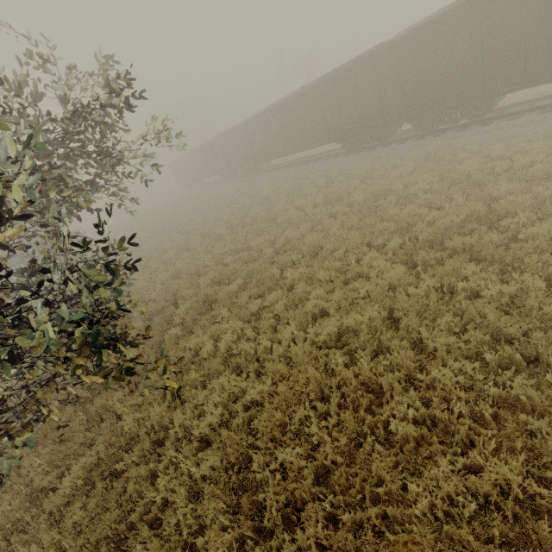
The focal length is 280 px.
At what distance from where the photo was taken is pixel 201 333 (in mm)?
8227

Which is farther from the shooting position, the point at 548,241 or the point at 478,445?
the point at 548,241

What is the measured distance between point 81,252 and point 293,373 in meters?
4.09

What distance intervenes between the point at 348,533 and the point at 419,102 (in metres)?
16.8

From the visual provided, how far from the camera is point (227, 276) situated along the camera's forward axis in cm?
1076

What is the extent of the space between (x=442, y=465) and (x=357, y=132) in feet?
58.7

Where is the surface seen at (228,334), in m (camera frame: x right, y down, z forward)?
(-1.22, 1.52, 7.19)

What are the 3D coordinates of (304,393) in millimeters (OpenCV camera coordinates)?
(522, 2128, 4988)

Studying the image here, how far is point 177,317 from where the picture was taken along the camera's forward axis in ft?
30.5

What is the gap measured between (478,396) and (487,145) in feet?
37.5

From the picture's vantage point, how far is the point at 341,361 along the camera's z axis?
5.06 m

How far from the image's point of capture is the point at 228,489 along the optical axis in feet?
13.7

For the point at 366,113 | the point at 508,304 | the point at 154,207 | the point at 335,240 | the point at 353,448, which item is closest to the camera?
the point at 353,448

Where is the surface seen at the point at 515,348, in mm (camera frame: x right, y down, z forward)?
(3946, 1202, 4551)

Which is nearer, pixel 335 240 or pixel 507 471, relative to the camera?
pixel 507 471

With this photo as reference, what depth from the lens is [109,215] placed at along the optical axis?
11.0 feet

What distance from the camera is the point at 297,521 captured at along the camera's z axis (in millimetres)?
3820

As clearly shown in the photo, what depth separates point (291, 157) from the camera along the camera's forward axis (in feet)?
103

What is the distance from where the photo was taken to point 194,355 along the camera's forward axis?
25.1 ft

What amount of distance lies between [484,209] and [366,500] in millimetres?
7401

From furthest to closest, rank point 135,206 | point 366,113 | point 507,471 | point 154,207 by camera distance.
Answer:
point 135,206 > point 154,207 > point 366,113 > point 507,471

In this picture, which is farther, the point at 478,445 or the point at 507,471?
the point at 478,445
